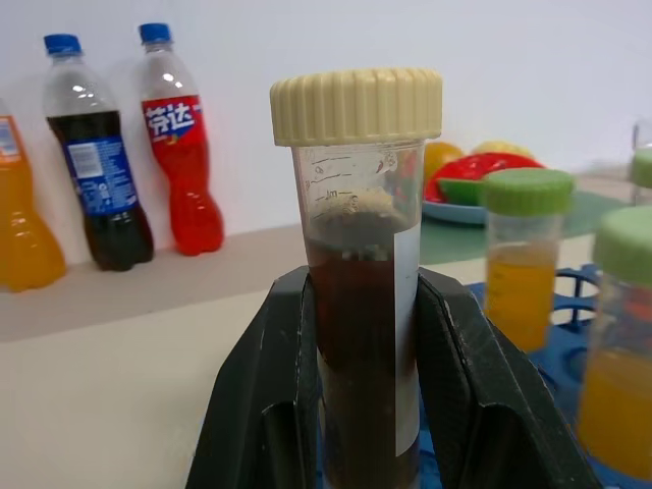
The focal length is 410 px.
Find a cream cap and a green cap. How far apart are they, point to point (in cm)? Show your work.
Cream cap: at (379, 104), depth ≈ 6.7 cm
Green cap: at (522, 193), depth ≈ 15.1 cm
Offset across the image ≈ 6.4 cm
Depth offset = 15.1 - 6.7 = 8.4 cm
Straight-line distance = √(offset across the image² + depth offset²) = √(6.4² + 8.4²) = 10.6 cm
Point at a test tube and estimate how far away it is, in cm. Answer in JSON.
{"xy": [357, 126], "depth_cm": 6.8}
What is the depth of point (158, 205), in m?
0.488
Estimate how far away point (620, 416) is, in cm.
12.3
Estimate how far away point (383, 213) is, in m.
0.076
